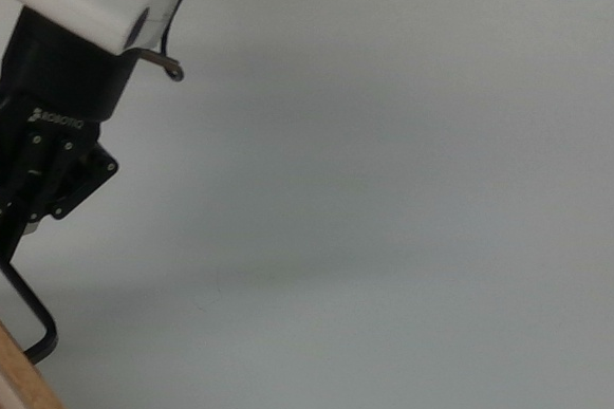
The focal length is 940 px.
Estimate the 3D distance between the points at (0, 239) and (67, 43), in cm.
15.7
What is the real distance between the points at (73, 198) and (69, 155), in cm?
4.3
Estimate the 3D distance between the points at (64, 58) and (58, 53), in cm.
0.5
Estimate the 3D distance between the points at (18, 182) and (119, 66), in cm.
10.1
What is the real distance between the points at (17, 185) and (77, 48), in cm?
10.2
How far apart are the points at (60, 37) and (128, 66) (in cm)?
4.5
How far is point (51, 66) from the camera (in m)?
0.551
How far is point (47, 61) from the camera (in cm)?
55.0
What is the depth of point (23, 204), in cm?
63.3
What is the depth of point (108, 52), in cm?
55.2
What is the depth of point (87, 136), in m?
0.617
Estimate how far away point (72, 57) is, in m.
0.548
